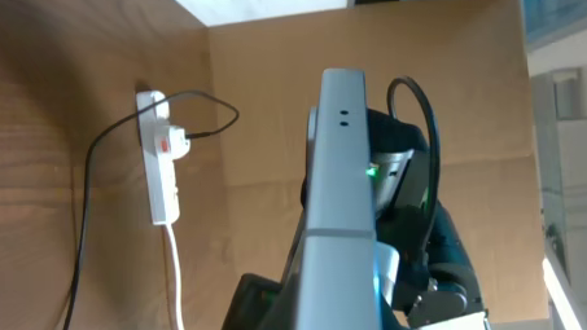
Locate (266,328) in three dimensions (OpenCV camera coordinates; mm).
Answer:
(-4, 27, 70)

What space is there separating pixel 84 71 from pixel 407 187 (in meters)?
0.440

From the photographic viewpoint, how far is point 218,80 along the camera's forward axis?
1095 millimetres

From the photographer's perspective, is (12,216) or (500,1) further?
(500,1)

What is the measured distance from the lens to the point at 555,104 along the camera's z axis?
3209 millimetres

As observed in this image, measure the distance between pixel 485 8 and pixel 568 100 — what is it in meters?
2.779

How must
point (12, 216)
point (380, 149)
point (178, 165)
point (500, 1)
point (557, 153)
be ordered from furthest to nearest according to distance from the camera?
point (557, 153) → point (500, 1) → point (178, 165) → point (12, 216) → point (380, 149)

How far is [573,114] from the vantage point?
10.191 feet

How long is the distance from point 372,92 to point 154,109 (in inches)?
22.10

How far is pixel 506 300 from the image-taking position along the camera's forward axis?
1.018 metres

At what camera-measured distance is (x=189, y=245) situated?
2.707 ft

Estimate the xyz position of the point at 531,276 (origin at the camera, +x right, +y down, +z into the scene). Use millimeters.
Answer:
(595, 278, 1007)

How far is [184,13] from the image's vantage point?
922 mm

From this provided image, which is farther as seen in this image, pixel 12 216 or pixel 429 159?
pixel 12 216

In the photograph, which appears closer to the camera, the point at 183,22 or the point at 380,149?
the point at 380,149

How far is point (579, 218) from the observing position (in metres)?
3.018

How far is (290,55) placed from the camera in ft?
3.478

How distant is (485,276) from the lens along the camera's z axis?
102.1 cm

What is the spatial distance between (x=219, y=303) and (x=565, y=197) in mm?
3042

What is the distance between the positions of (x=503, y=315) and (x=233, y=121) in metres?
0.838

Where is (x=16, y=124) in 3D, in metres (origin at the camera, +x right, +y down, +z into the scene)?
(-0.255, -0.038, 0.407)

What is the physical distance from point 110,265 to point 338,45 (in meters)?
0.734

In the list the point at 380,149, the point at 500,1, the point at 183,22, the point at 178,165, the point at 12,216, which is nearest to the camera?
the point at 380,149
